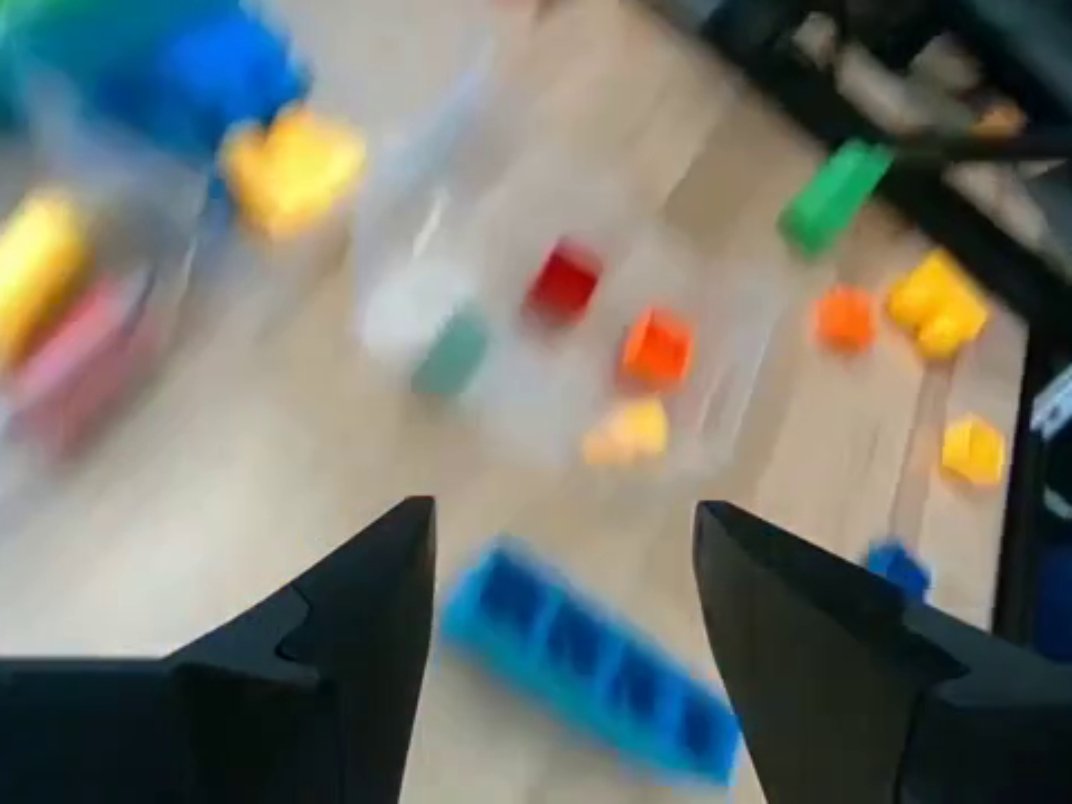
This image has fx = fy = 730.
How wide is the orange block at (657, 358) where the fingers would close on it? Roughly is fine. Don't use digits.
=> Four centimetres
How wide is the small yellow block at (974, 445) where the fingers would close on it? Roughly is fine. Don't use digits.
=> Four centimetres
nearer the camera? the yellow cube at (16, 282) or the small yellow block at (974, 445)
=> The yellow cube
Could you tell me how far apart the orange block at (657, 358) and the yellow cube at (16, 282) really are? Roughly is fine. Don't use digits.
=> Thirty-one centimetres
